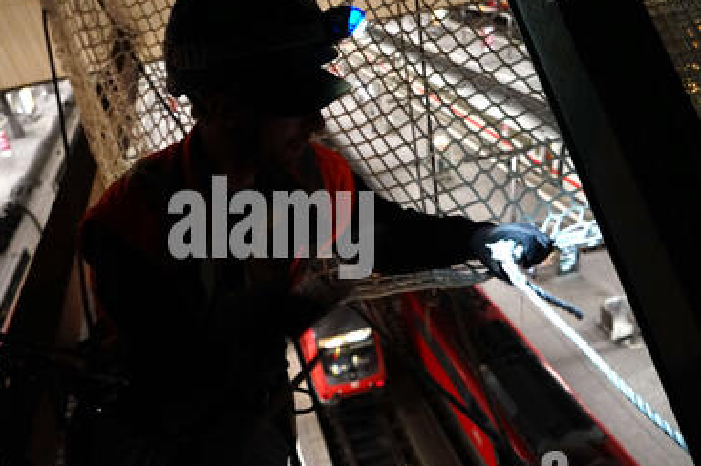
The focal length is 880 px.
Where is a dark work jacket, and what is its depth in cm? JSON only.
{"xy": [214, 300], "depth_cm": 179.6}
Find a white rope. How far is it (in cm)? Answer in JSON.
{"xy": [568, 331], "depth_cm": 206.5}
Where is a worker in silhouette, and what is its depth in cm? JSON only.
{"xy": [226, 295], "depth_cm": 178.4}
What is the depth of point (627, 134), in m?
1.305
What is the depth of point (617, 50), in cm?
131.5
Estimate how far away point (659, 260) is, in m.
1.304
